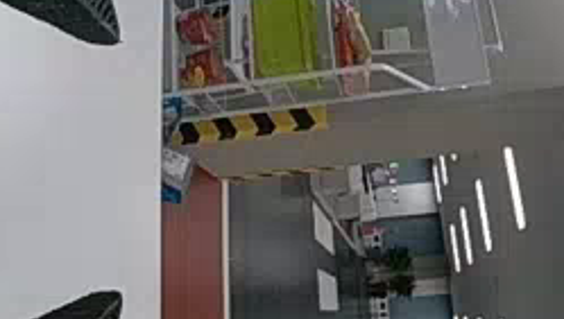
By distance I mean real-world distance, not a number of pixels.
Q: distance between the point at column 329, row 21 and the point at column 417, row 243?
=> 7.96 m
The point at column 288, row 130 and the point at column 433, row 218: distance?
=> 7.31 m
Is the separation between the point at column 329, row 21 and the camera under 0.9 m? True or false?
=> false
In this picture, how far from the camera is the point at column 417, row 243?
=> 8.96 m
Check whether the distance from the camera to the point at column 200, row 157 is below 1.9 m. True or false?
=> false
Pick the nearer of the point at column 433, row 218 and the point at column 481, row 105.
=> the point at column 481, row 105
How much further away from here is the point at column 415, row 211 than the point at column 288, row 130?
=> 6.59 m
